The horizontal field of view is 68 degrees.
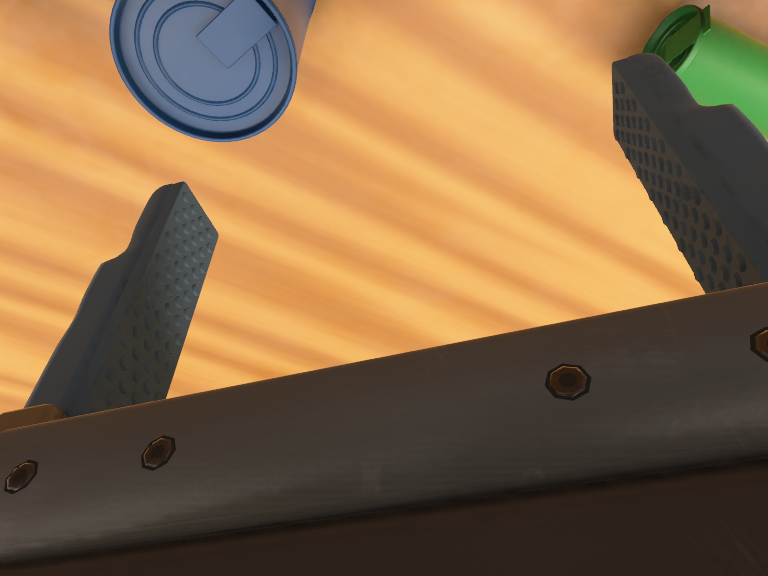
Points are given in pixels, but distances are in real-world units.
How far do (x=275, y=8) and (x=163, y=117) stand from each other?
5.9cm

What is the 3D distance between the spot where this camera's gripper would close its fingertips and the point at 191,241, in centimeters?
5.7

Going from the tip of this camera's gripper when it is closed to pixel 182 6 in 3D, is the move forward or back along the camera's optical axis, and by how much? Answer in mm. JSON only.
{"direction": "forward", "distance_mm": 34}

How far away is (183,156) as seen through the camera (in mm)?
321

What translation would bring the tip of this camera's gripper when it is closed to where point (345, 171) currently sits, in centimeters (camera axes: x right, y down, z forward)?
(-2.4, -3.2, 17.8)

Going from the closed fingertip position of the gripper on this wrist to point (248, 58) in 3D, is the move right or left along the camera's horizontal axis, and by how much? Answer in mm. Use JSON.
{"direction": "left", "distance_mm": 49}

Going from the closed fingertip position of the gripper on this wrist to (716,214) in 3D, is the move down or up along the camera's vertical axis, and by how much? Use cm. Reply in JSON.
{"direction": "down", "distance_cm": 2.2}

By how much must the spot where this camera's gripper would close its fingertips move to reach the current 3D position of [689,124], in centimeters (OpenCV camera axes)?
(5.4, 0.4, -4.4)

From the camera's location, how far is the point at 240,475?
0.066 m

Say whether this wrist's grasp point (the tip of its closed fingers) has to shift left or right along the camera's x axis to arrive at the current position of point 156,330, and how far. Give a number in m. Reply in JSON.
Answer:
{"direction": "left", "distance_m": 0.053}

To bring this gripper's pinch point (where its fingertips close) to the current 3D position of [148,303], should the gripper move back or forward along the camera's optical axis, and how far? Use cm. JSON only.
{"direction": "back", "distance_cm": 2.4}

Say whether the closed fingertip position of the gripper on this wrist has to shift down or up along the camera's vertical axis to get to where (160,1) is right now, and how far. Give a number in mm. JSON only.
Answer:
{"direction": "up", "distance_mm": 58}

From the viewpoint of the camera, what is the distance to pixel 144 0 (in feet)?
0.604

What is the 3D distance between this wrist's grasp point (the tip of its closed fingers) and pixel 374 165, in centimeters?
17.9

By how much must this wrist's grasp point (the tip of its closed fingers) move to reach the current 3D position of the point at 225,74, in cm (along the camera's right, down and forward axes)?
(-5.8, -4.0, 5.0)

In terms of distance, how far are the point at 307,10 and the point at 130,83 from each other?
76mm

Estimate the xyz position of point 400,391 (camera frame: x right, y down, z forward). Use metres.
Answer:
(0.002, 0.012, 0.068)

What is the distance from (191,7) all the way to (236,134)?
0.147 feet

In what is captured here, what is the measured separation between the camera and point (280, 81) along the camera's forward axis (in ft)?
0.665

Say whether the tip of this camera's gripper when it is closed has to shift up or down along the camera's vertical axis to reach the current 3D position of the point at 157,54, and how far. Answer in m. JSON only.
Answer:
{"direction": "up", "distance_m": 0.045}
